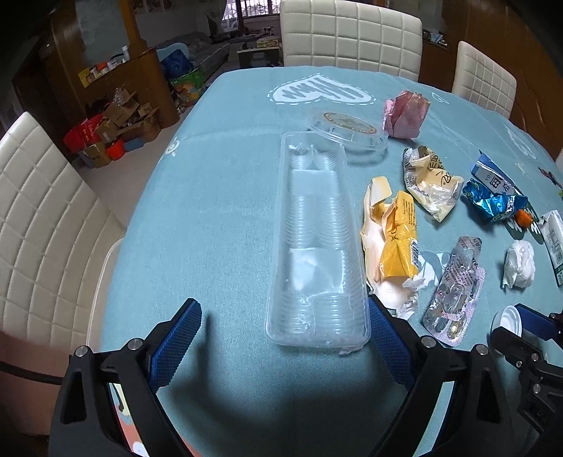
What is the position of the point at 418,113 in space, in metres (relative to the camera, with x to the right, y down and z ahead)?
(0.141, -0.130, 0.162)

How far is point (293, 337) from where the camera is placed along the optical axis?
0.382 ft

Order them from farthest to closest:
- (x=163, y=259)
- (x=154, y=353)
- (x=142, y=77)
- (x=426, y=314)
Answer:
(x=142, y=77) > (x=163, y=259) > (x=426, y=314) > (x=154, y=353)

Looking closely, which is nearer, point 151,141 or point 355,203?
point 355,203

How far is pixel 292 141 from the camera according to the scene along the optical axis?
0.678 ft

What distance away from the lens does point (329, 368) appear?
0.11 m

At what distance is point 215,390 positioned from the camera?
10.2 centimetres

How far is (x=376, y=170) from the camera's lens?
182mm

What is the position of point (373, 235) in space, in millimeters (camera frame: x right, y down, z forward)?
(58, -2, 128)

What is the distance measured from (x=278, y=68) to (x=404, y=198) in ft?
1.36

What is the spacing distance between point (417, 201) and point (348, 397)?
16.2cm

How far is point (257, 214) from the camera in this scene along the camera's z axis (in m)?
0.16

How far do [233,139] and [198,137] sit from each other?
51 millimetres

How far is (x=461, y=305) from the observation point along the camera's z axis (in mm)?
99

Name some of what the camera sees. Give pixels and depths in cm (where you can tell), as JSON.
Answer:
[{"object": "long clear plastic tray", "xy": [317, 243]}, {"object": "gold label", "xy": [354, 123]}, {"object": "cream wrapper", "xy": [431, 181], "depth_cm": 14.8}, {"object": "crumpled pink wrapper", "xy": [406, 114], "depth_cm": 17.0}]

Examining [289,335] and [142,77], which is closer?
[289,335]

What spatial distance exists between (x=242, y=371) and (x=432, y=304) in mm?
127

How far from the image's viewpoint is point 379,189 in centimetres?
13.6
